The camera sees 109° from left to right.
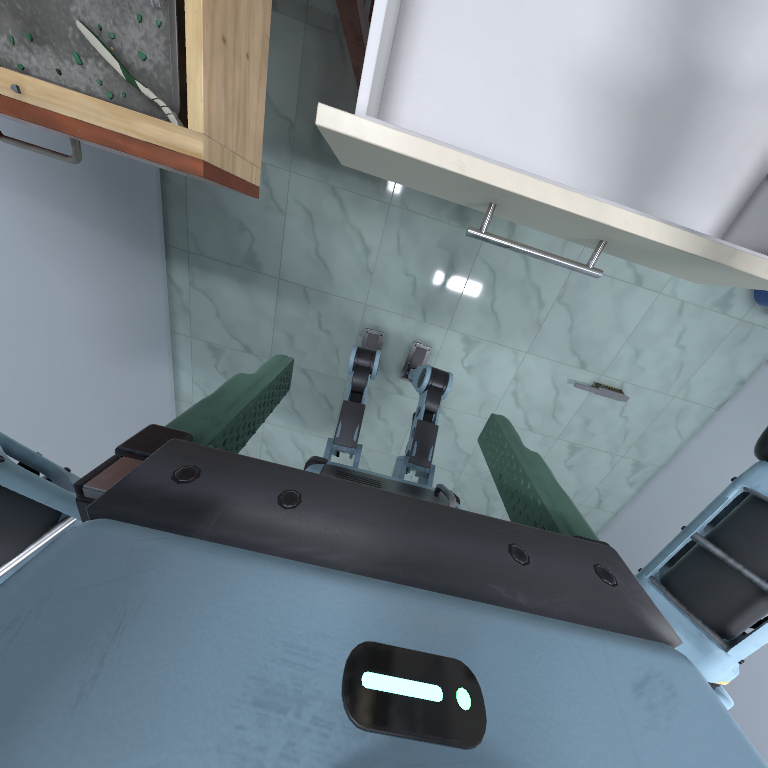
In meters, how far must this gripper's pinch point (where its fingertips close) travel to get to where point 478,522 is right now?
0.093

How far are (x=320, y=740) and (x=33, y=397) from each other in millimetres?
1325

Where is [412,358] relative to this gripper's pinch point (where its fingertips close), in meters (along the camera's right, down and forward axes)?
(0.127, -0.127, 1.100)

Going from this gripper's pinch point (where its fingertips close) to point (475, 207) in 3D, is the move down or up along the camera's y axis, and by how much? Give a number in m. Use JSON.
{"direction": "up", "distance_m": 0.271}

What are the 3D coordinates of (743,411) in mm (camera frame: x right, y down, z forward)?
(1641, 125, 1244)

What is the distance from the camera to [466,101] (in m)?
0.342

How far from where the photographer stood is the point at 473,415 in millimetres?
1413

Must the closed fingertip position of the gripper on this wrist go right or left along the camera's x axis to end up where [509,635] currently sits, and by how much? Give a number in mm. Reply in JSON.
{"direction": "right", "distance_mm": 17}

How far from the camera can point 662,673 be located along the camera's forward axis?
0.149 ft

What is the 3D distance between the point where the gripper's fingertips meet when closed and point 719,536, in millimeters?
354

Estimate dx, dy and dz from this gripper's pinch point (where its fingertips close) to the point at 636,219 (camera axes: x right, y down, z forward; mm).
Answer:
(272, -189, 145)

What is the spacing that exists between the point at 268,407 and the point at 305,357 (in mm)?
1250

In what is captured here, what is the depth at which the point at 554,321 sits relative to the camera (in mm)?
1188

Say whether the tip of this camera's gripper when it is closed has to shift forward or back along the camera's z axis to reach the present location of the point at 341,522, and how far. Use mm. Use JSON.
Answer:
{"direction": "back", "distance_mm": 98}

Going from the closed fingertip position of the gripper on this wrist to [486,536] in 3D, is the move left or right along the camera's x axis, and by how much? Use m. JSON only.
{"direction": "right", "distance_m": 0.019}

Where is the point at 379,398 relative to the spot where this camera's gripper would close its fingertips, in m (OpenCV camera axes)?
(-0.027, 0.065, 1.246)

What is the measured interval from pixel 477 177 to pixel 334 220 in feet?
3.057

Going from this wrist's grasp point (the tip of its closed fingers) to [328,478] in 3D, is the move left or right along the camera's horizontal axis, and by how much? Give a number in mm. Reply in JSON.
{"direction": "left", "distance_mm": 17}

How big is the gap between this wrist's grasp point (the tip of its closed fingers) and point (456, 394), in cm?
126.6

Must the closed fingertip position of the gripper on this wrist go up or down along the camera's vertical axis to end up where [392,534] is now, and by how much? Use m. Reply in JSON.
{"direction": "down", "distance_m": 0.021}
